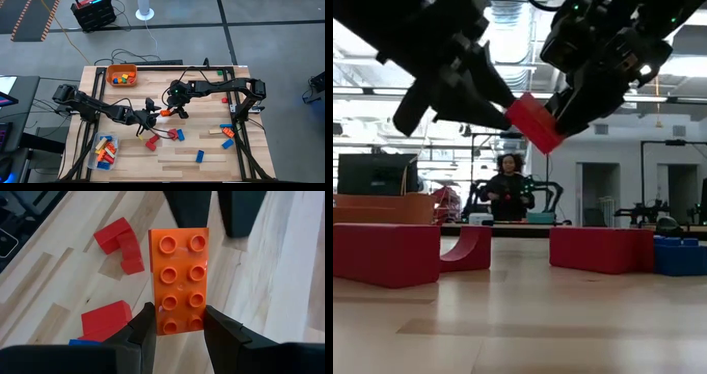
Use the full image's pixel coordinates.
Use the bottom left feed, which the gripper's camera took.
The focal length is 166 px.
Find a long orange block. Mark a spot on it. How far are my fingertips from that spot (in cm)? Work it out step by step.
Where the fingertips would meet: at (181, 311), depth ≈ 10.9 cm
Long orange block: at (179, 282), depth ≈ 9.4 cm
Ahead = object depth − fingertip depth = 9.4 − 10.9 = -1.5 cm
Right of the fingertips ≈ -0.3 cm
Down from the fingertips ≈ -1.9 cm
Distance = √(ahead² + right² + down²) = √((-1.5)² + (-0.3)² + (-1.9)²) = 2.4 cm
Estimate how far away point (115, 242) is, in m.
0.282
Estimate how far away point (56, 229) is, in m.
0.336
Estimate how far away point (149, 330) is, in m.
0.075
